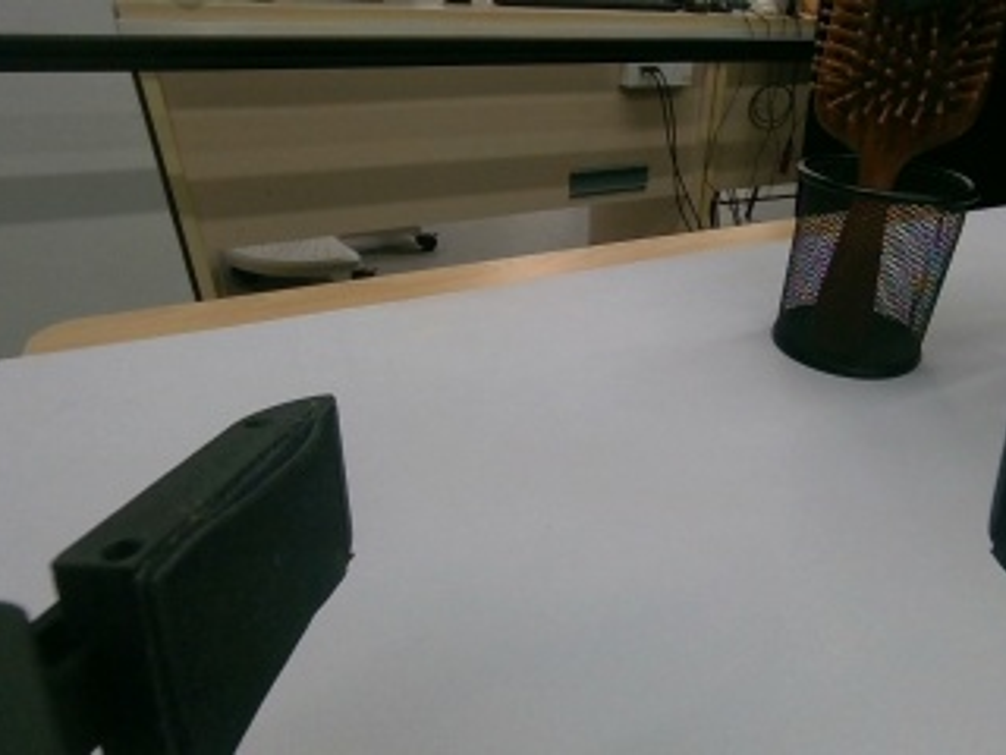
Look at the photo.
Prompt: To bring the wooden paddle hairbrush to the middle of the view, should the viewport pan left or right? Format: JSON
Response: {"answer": "right"}

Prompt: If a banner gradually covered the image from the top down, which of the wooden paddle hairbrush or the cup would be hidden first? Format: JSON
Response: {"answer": "the wooden paddle hairbrush"}

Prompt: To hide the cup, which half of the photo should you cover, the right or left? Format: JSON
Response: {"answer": "right"}

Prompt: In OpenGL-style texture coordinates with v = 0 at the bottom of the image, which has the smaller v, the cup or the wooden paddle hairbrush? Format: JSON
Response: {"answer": "the cup"}

